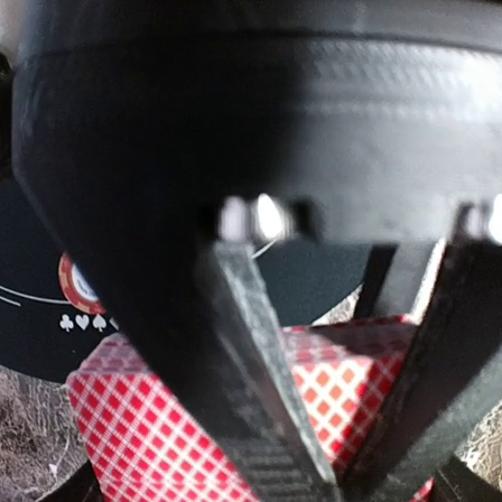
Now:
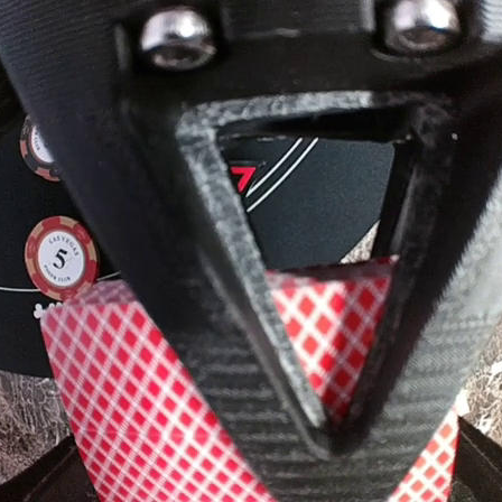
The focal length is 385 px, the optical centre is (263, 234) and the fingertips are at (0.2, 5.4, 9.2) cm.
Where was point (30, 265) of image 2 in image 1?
[63, 278]
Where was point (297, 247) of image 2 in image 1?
[308, 283]
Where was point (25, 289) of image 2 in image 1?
[55, 300]
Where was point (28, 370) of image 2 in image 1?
[48, 376]
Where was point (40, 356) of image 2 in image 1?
[62, 364]
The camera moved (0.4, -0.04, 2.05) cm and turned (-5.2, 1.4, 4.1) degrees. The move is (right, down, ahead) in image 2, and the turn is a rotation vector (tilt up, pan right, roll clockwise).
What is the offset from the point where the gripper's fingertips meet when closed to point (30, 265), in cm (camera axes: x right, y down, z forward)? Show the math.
Match in image 1: (63, 278)
Lens distortion: too large to triangulate
Depth ≈ 16.1 cm
Right of the camera ≈ -11.1 cm
Down from the camera ≈ 1.5 cm
Offset = (right, down, depth) − fingertips = (-11.1, 1.5, 16.1) − (0.2, 5.4, 9.2) = (-11.3, -3.9, 6.9) cm
Would closing now pinch that exact spot? no
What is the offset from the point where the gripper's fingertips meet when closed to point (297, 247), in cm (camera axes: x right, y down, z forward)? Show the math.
Match in image 1: (308, 283)
Lens distortion: small
Corrected for the turn = (308, 283) rotated by (5.2, -1.4, -4.1) degrees = (300, 245)
Shift in x = 300 − 297 = 3 px, too small to triangulate
Depth ≈ 17.2 cm
Right of the camera = (x − centre x) × depth ÷ focal length = (297 − 263) × 17.2 ÷ 385 = 1.5 cm
Down from the camera = (y − centre y) × depth ÷ focal length = (247 − 234) × 17.2 ÷ 385 = 0.6 cm
Offset = (right, down, depth) − fingertips = (1.5, 0.6, 17.2) − (0.2, 5.4, 9.2) = (1.3, -4.8, 8.0) cm
Would closing now pinch that exact spot? no
